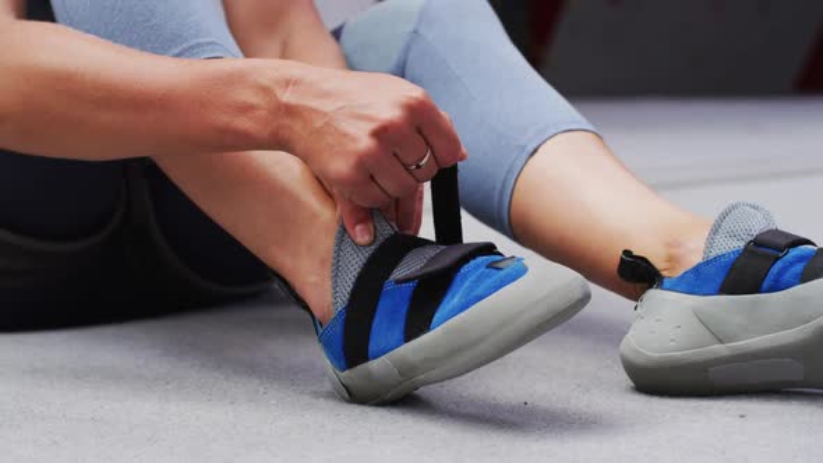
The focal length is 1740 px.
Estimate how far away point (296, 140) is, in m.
1.443
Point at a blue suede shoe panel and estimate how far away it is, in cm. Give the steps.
Pixel: (399, 306)
Edges: (324, 350), (525, 264)
Apparent span = √((525 - 324)² + (350 - 264)²) = 219 px
Actual span ≈ 18.4 cm
Depth = focal length · actual span / apparent span = 1740 · 18.4 / 219 = 146.2 cm
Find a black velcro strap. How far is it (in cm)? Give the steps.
Pixel: (371, 294)
Edges: (346, 363), (398, 233)
Apparent span = √((398 - 346)² + (363 - 233)²) = 140 px
Actual span ≈ 11.9 cm
Depth = focal length · actual span / apparent span = 1740 · 11.9 / 140 = 147.9 cm
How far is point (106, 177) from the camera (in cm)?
180.7
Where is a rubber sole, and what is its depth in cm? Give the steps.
Pixel: (469, 336)
Edges: (343, 398), (586, 283)
Apparent span = √((586 - 343)² + (398 - 283)²) = 269 px
Actual span ≈ 21.6 cm
Depth = focal length · actual span / apparent span = 1740 · 21.6 / 269 = 139.7 cm
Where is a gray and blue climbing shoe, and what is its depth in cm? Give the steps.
Pixel: (433, 306)
Edges: (318, 334), (578, 275)
Apparent span = √((578 - 318)² + (334 - 275)²) = 267 px
Actual span ≈ 22.2 cm
Depth = focal length · actual span / apparent span = 1740 · 22.2 / 267 = 144.7 cm
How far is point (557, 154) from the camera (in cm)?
168.1
